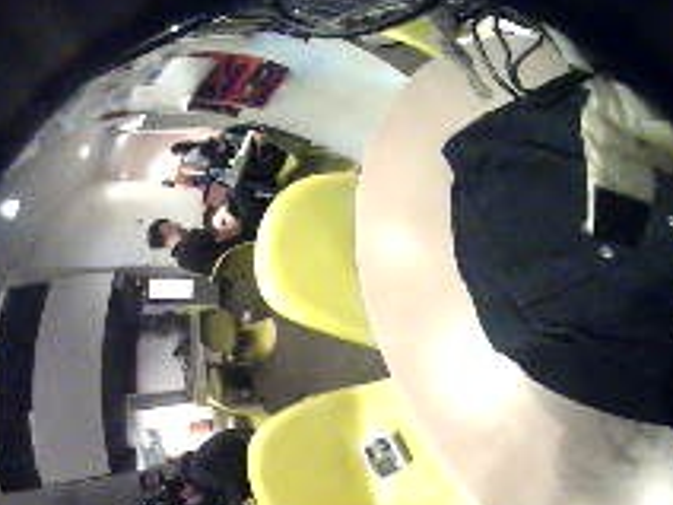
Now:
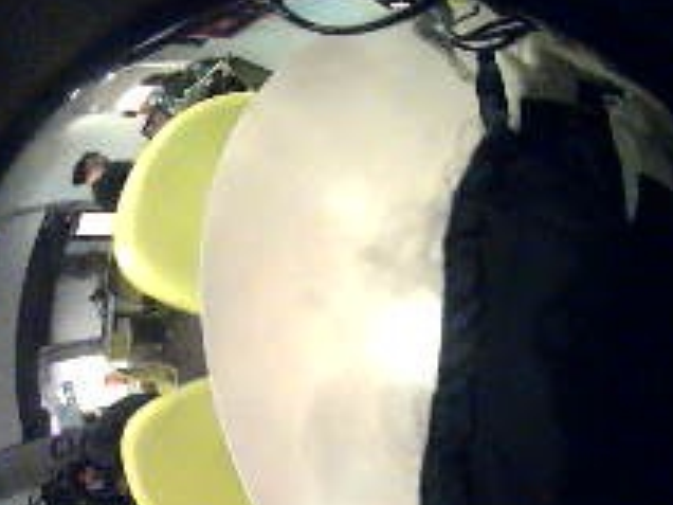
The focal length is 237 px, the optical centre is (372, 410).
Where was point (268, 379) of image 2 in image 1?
[428, 338]
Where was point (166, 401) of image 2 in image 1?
[293, 412]
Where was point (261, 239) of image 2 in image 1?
[414, 280]
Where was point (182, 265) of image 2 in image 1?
[323, 303]
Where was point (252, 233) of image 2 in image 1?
[406, 277]
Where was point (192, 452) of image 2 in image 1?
[310, 455]
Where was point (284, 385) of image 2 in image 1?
[438, 338]
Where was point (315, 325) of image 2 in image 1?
[452, 309]
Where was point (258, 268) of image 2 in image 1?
[416, 292]
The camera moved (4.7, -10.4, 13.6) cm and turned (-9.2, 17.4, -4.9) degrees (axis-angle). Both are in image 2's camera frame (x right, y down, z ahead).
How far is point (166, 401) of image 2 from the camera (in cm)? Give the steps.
In image 1: (293, 412)
Lens distortion: too large to triangulate
Depth ≈ 43.4 cm
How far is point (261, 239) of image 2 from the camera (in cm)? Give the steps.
In image 1: (414, 280)
Lens distortion: too large to triangulate
Depth ≈ 10.0 cm
